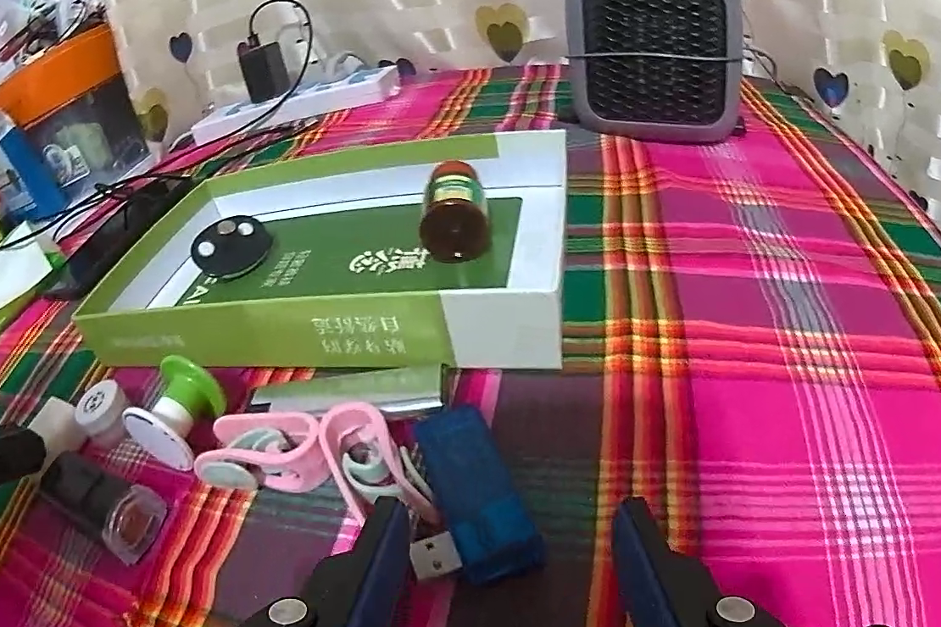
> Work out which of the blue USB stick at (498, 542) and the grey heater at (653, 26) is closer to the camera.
The blue USB stick
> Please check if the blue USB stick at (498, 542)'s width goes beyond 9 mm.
Yep
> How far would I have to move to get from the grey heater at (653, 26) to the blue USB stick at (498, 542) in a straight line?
31.1 cm
